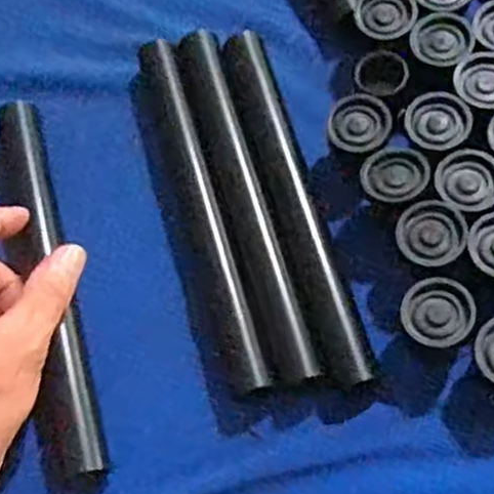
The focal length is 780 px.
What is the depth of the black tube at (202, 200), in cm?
43.7
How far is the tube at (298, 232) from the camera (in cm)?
43.0
